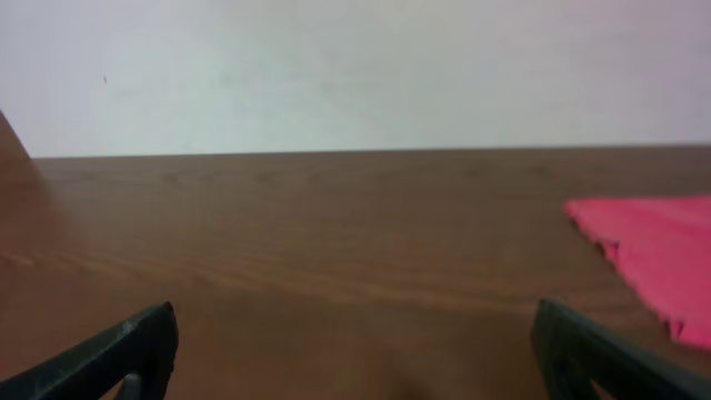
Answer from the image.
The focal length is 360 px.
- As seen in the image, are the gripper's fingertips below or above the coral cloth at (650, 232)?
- Below
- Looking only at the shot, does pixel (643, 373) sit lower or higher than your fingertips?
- Lower
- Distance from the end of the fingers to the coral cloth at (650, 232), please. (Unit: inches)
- About 15.8 in
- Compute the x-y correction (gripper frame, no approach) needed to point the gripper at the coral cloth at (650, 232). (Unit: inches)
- Right by 11.8 in, down by 4.3 in
